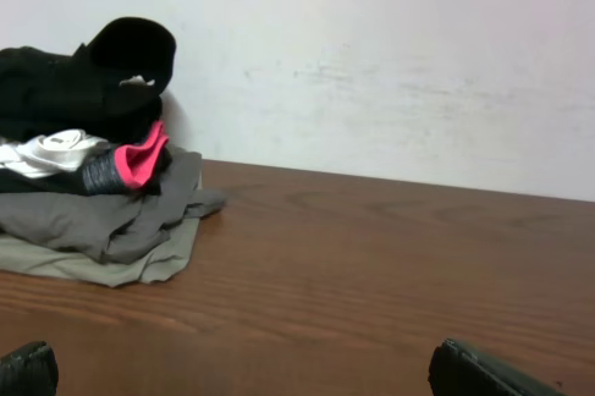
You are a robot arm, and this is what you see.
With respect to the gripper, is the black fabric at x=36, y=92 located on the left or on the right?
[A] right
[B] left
[B] left
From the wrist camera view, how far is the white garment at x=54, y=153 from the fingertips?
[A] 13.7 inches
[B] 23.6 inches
[A] 13.7 inches
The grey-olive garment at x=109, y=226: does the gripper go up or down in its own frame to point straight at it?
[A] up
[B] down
[B] down
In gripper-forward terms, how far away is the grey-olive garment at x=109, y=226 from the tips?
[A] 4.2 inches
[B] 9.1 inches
[B] 9.1 inches
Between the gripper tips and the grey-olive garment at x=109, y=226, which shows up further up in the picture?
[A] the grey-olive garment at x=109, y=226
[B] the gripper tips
[A] the grey-olive garment at x=109, y=226
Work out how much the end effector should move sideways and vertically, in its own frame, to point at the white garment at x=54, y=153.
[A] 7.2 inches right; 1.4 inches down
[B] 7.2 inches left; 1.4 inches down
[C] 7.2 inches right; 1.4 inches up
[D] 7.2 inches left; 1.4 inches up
[B] 7.2 inches left; 1.4 inches down
